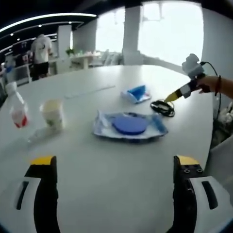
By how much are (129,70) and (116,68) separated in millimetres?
154

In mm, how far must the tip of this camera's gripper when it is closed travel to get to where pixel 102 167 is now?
101

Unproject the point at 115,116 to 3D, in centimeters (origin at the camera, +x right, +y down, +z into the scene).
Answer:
(-0.2, 0.1, 33.6)

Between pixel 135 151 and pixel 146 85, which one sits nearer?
pixel 135 151

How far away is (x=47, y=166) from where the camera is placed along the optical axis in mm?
74

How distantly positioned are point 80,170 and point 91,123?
15.5 cm

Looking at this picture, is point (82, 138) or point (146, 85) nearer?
point (82, 138)

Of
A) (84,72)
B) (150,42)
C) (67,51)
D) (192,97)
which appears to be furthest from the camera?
(67,51)

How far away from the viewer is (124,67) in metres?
1.16

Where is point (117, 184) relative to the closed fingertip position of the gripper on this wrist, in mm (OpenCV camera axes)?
(9, 86, 46)

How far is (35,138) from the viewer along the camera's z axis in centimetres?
23.1

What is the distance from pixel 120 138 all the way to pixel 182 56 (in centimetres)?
236.0

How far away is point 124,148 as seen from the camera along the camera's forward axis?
24.5 cm

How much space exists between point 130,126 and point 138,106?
140mm

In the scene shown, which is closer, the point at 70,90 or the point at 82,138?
the point at 82,138

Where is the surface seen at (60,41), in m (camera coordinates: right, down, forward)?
(-2.853, -3.826, 3.642)

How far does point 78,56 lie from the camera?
9.069 ft

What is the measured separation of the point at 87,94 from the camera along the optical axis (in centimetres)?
47.4

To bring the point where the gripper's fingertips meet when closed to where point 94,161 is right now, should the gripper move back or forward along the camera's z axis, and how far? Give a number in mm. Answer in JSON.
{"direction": "forward", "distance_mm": 85}

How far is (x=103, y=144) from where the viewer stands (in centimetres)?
25.1

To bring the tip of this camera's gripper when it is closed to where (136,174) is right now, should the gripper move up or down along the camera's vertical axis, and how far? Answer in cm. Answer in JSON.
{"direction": "down", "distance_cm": 7.5}

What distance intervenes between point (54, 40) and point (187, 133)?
21.212 feet

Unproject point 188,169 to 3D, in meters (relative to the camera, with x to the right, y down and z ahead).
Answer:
(0.067, 0.050, 0.070)

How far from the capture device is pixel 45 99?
415 millimetres

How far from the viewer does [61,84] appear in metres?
0.58

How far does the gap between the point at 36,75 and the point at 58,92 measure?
7.144 feet

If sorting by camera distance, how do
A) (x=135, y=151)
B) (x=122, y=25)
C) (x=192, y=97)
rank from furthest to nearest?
(x=122, y=25) → (x=192, y=97) → (x=135, y=151)
